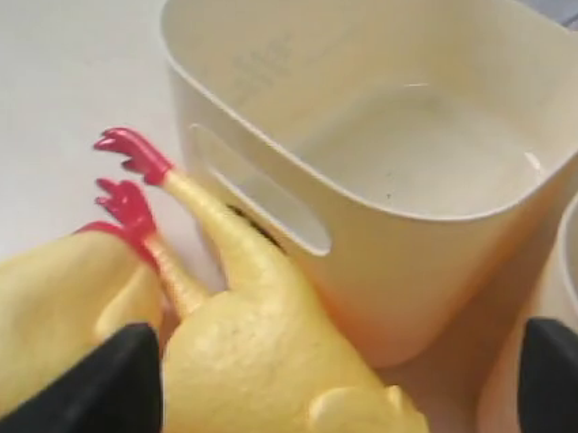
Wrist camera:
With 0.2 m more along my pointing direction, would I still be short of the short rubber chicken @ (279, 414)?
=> no
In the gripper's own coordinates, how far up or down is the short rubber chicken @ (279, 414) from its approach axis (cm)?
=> 9.1 cm down
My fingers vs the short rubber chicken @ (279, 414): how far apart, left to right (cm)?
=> 2.1 cm to the left
